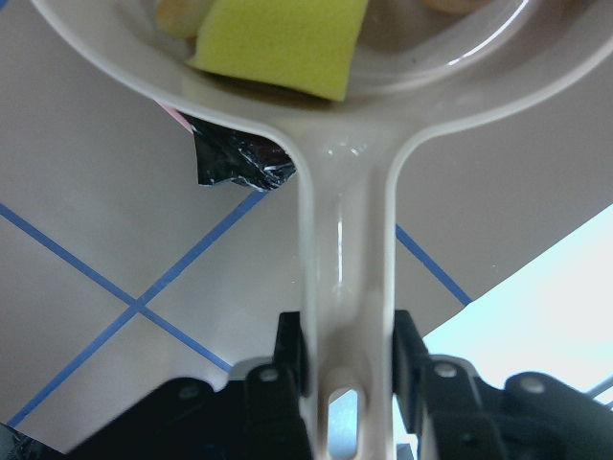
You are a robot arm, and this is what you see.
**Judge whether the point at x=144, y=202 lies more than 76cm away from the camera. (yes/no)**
no

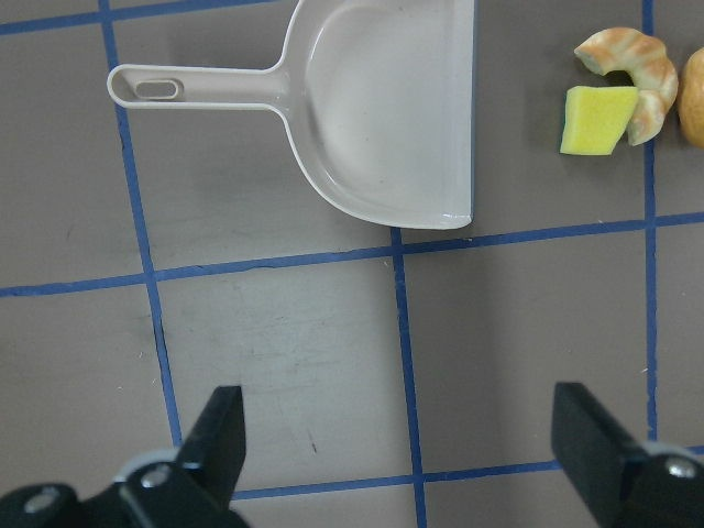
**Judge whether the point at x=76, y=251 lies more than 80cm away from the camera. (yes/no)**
no

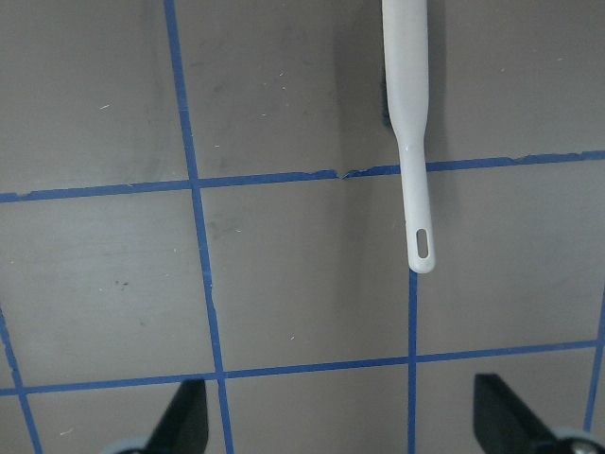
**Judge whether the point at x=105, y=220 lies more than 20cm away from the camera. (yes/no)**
yes

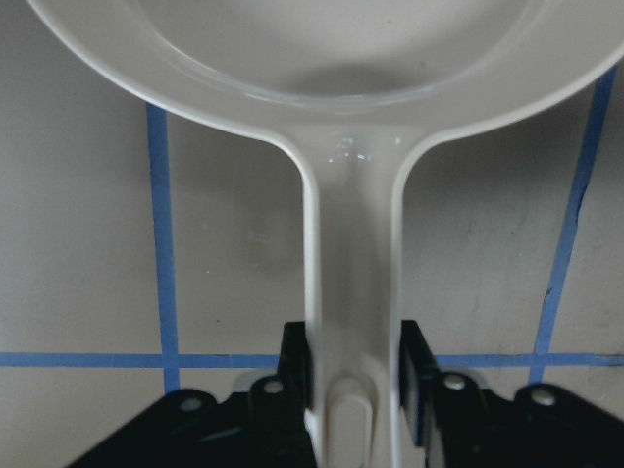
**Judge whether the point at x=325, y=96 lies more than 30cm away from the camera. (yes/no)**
no

